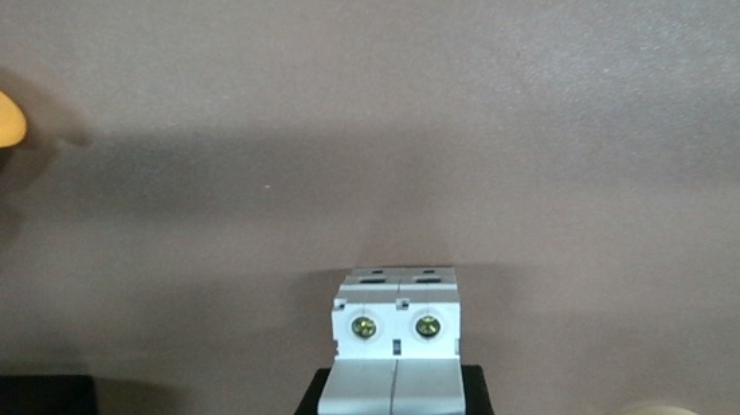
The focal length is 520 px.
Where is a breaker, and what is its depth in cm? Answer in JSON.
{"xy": [392, 403], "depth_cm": 13.1}
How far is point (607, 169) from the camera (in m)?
0.183
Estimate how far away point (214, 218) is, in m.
0.185
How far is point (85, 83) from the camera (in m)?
0.176
